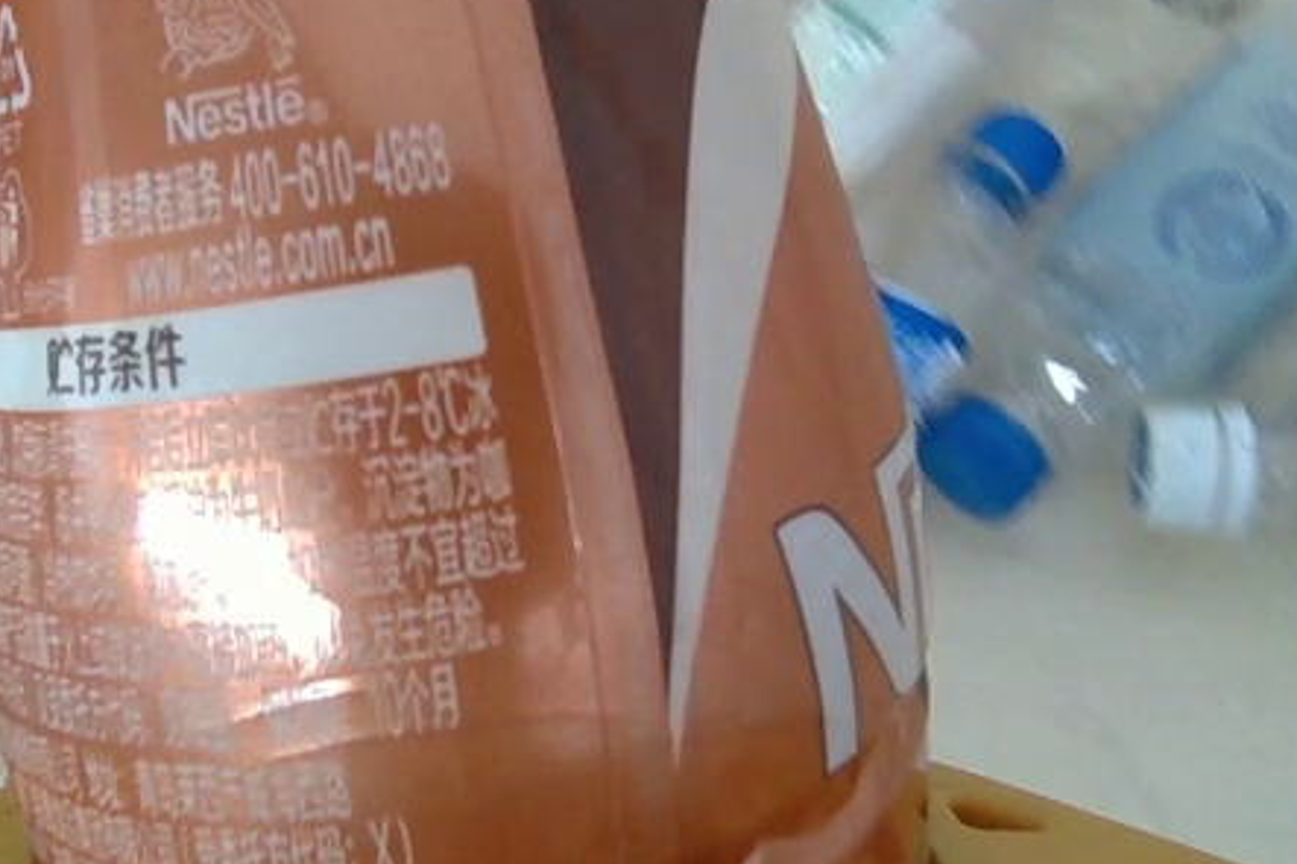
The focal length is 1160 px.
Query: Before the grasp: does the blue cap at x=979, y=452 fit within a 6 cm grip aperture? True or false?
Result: true
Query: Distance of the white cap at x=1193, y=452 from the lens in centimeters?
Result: 27.0 cm
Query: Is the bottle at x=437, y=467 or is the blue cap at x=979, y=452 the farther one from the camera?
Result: the blue cap
